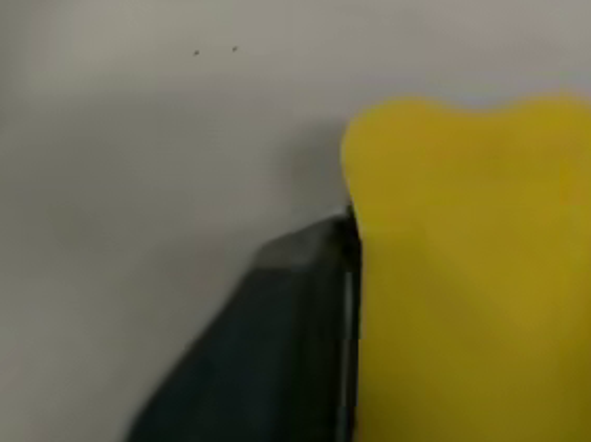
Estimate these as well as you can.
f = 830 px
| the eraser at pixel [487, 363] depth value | 88 millimeters |
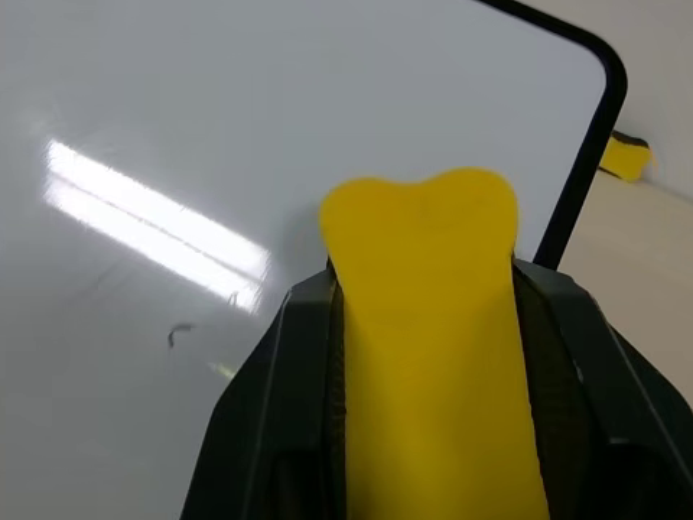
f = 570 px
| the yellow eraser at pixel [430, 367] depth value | 86 millimeters |
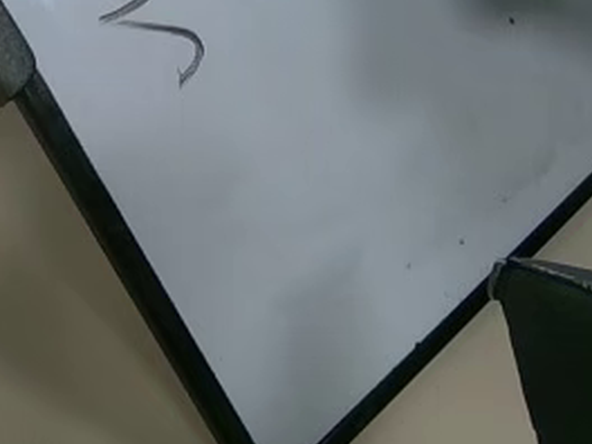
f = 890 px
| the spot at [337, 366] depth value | 153 millimeters |
